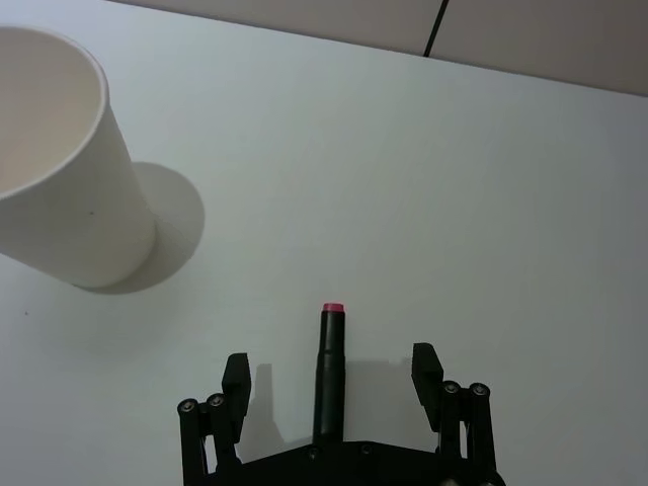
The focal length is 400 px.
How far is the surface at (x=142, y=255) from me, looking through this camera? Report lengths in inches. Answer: approx. 9.6 inches
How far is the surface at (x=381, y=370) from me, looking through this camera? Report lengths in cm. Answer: approx. 25.1 centimetres
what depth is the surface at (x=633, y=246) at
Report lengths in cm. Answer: approx. 31.1 centimetres
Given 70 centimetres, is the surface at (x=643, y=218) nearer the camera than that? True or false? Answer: true
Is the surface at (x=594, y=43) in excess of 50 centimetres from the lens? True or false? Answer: false
